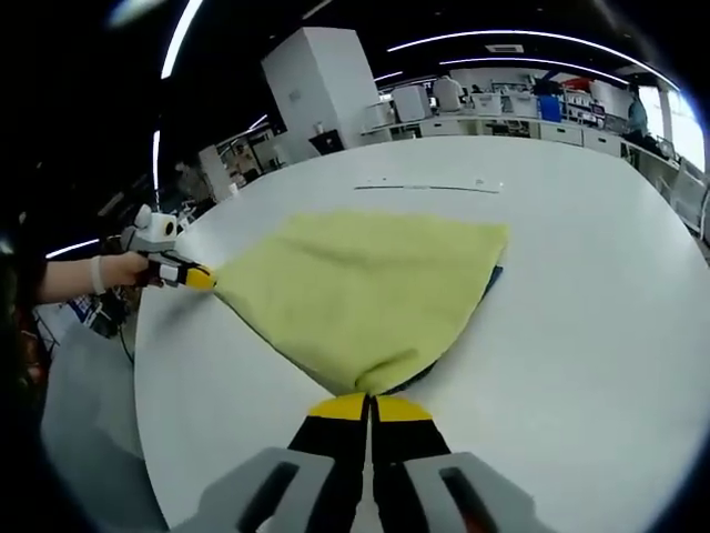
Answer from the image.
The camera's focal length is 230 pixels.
The camera is separated from the spot at pixel column 308, row 372 by sixteen centimetres.
In camera coordinates, the spot at pixel column 499, row 156 has a depth of forty-three centimetres.
From the lens, the spot at pixel column 333, row 247 is about twenty-seven centimetres away.
From the viewpoint of this photo, the spot at pixel column 473, row 148 is fifty-four centimetres away.
The spot at pixel column 382, row 104 is at a depth of one hundred ninety-nine centimetres.
The camera is separated from the spot at pixel column 490, row 107 by one hundred thirty-nine centimetres.
